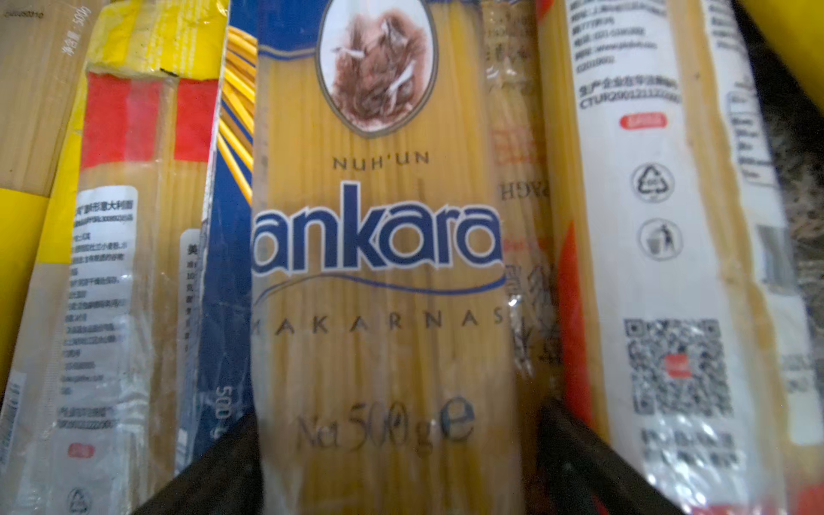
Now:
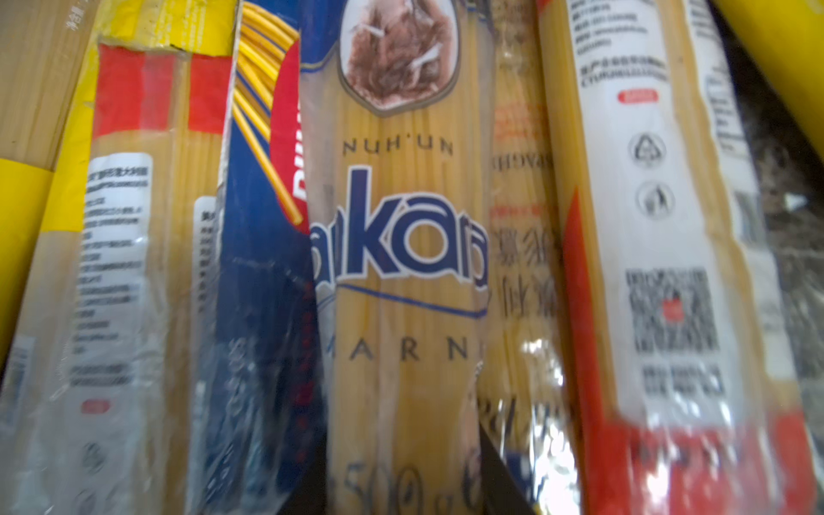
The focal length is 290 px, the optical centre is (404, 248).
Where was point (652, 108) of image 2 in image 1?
[659, 135]
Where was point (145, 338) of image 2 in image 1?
[130, 380]
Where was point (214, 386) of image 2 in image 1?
[198, 436]
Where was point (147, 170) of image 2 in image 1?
[132, 203]
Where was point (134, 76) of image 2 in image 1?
[120, 105]
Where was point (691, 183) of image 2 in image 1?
[703, 220]
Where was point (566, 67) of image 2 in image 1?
[564, 85]
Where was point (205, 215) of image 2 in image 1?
[191, 248]
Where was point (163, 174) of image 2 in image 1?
[148, 207]
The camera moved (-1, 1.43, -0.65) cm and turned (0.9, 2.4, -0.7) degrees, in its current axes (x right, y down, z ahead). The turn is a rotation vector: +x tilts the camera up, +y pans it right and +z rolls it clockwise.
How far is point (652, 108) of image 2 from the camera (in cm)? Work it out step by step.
Same point in image 1: (659, 135)
Lens distortion: small, but non-square pixels can throw off triangulation
Depth by eye ≈ 9.6 cm
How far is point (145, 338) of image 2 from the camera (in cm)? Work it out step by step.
Same point in image 1: (130, 380)
Lens distortion: small, but non-square pixels can throw off triangulation
Depth by eye ≈ 11.7 cm
